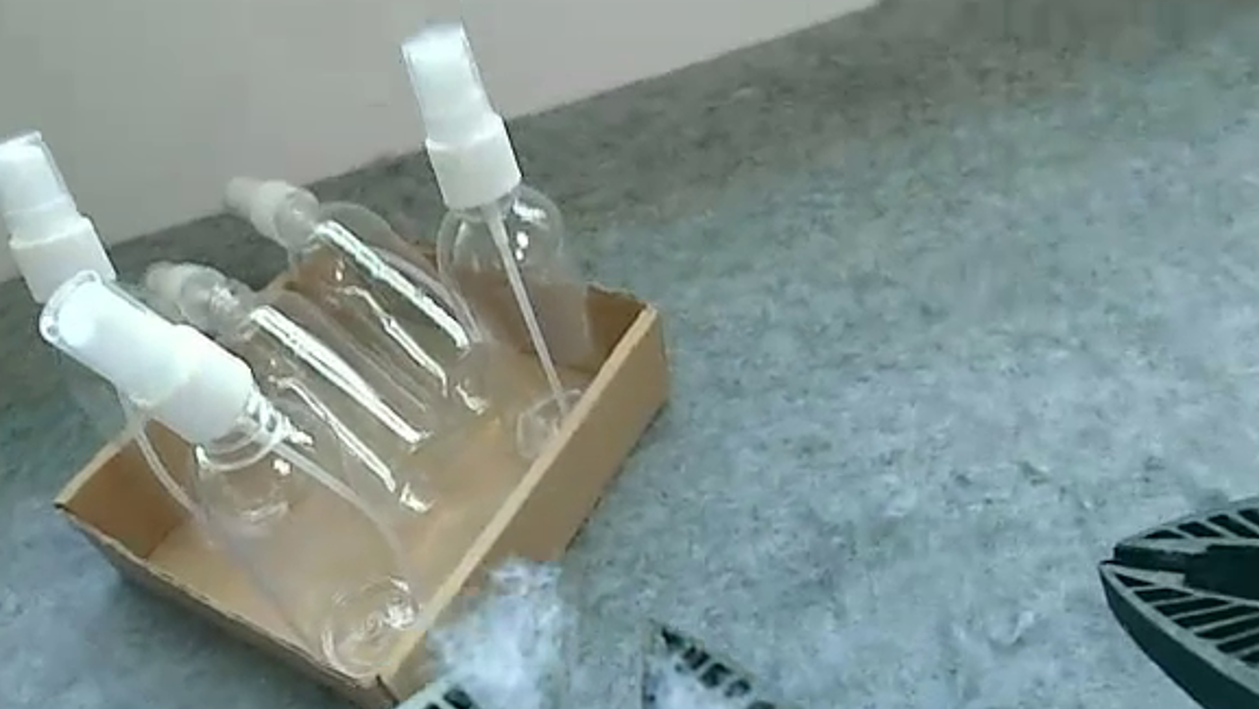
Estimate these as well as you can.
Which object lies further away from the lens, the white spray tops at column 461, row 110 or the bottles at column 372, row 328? bottles
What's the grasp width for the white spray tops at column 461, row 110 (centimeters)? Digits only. 1.9
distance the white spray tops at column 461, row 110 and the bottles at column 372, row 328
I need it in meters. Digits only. 0.110
